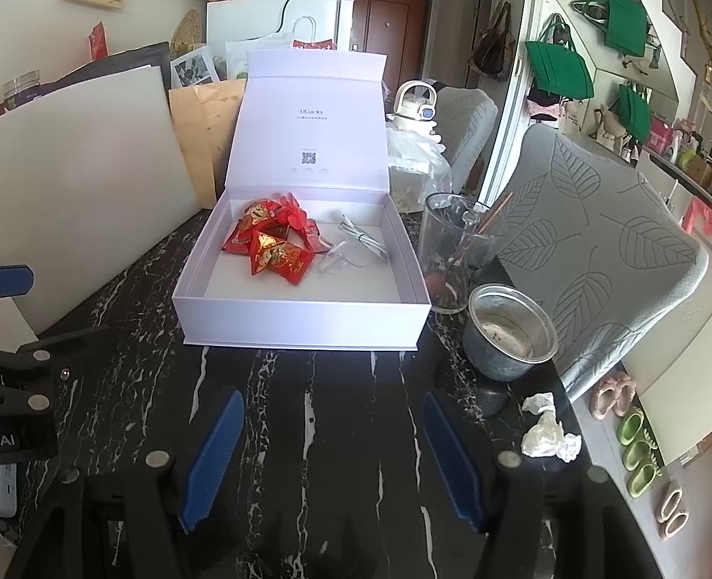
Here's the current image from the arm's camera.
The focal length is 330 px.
[request] Is the distance from the camera to the spot at pixel (330, 578) greater than the distance to the spot at pixel (289, 60)?
Options: Yes | No
[reply] No
[request] Could you estimate how far the spot at pixel (258, 549) is from the camera?
Options: 6.4 inches | 21.0 inches | 3.5 inches | 11.6 inches
[reply] 6.4 inches
[request] Quick check: how far is the spot at pixel (413, 218) from the spot at pixel (289, 60)?
Options: 34.8 inches | 13.1 inches | 21.3 inches
[reply] 13.1 inches
